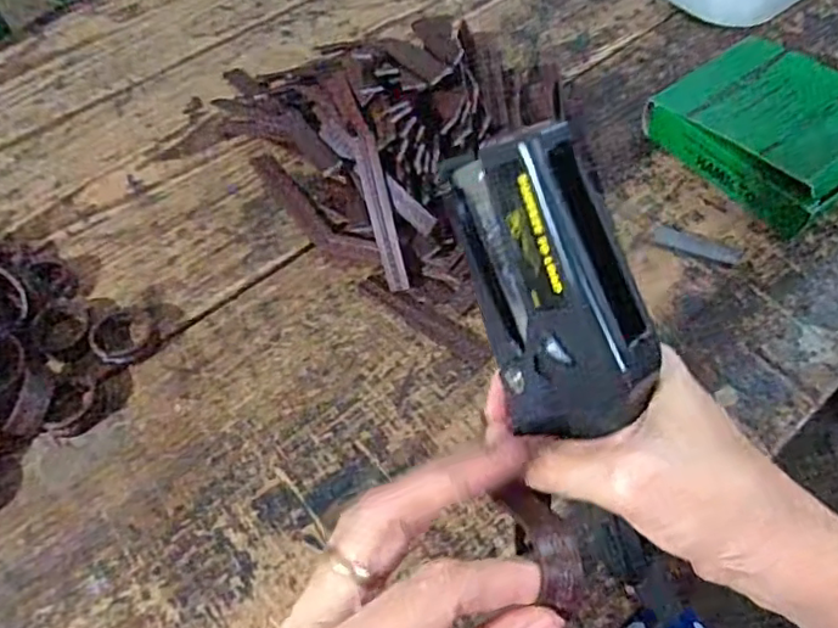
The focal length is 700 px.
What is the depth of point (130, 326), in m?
0.389
